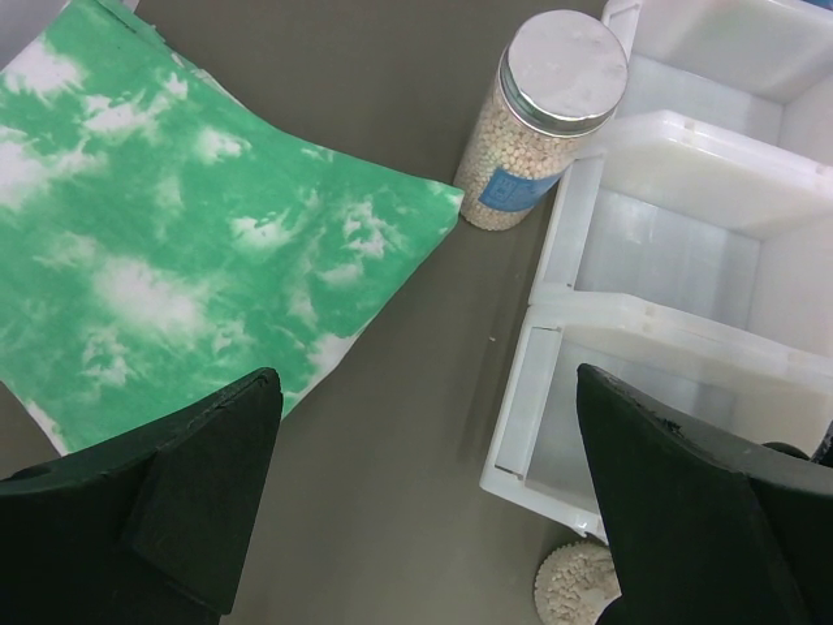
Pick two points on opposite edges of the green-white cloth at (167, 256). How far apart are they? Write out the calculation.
Actual span ≈ 23.0 cm
Endpoints: (62, 450), (247, 112)
Span in pixels = √((247 − 62)² + (450 − 112)²) = 385 px
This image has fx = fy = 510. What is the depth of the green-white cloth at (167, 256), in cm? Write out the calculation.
Distance from the camera = focal length × actual span ÷ span in pixels = 510 × 23.0 ÷ 385 = 30.5 cm
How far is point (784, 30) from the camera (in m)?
0.35
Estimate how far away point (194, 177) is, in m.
0.32
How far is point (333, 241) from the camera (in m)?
0.31
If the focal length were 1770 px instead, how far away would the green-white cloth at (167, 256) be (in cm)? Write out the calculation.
Distance from the camera = focal length × actual span ÷ span in pixels = 1770 × 23.0 ÷ 385 = 105.7 cm
